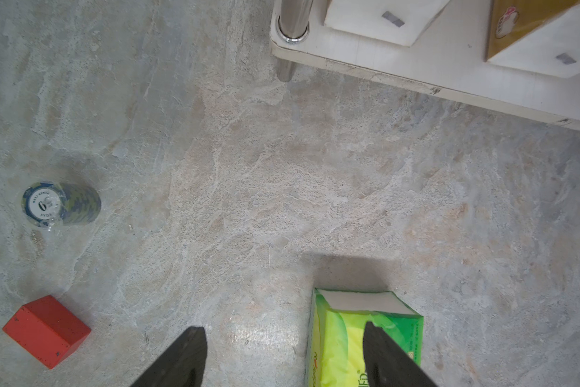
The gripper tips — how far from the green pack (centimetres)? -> 13.9
